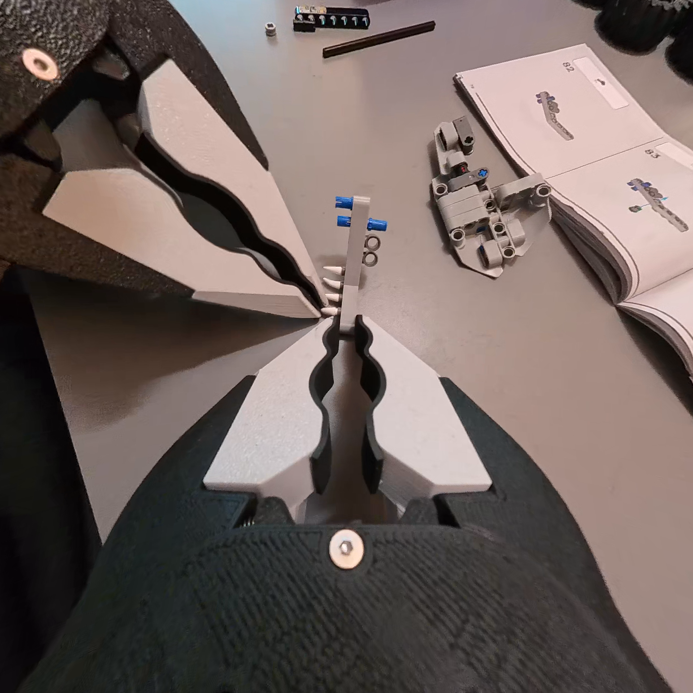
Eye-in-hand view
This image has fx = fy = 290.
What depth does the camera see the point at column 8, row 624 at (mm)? 119
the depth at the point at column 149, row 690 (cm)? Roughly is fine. 4
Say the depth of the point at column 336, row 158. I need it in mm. 186
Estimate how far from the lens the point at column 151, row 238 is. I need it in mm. 93
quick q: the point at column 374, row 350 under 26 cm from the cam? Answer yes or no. yes
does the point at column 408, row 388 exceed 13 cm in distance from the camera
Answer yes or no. no
